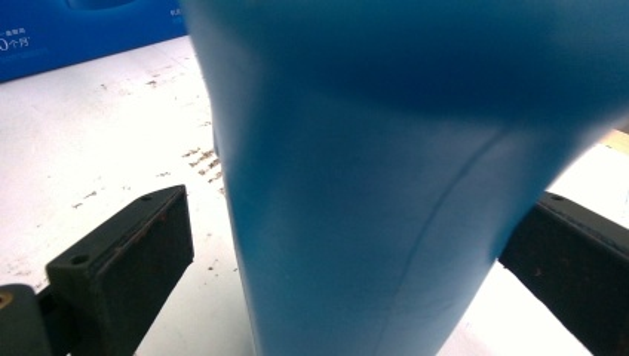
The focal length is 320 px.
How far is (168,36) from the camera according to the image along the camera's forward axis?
377 millimetres

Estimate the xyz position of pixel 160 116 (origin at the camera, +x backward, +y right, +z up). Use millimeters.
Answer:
(-271, -129, 52)

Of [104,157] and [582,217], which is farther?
[104,157]

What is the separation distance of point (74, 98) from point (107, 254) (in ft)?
0.953

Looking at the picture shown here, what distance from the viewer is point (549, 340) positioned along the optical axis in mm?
161

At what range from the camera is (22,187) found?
0.673 feet

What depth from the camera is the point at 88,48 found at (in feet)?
1.056

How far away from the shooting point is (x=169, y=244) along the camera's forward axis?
0.267ft

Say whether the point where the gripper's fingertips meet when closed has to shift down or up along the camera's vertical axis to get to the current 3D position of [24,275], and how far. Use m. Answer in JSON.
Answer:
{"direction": "down", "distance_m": 0.044}

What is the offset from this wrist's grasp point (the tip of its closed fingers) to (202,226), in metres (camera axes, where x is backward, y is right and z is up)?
(-0.082, -0.076, -0.023)

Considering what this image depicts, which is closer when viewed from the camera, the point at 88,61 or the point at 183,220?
the point at 183,220

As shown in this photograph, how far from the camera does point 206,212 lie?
0.202 metres

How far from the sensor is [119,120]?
0.861 feet

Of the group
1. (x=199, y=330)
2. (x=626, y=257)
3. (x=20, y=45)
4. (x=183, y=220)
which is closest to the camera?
(x=626, y=257)

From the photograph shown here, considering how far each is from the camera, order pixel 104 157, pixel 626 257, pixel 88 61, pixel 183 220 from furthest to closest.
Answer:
pixel 88 61 > pixel 104 157 > pixel 183 220 > pixel 626 257

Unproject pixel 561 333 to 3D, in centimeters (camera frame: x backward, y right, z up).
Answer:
(-16.4, 12.7, -8.0)

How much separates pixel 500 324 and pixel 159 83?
32.9cm

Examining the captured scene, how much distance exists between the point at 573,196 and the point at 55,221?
0.349m

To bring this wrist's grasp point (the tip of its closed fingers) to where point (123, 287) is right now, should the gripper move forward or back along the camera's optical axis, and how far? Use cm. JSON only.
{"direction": "back", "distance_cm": 4.9}

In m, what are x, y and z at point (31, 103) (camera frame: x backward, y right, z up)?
(-0.271, -0.239, 0.063)

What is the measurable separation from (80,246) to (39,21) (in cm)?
33.4

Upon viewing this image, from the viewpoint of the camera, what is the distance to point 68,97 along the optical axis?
28.1cm

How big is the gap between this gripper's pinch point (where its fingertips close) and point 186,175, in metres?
0.148

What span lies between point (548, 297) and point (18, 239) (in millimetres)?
244

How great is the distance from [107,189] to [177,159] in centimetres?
4.8

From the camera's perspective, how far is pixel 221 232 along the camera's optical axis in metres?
0.193

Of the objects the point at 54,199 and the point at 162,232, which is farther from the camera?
the point at 54,199
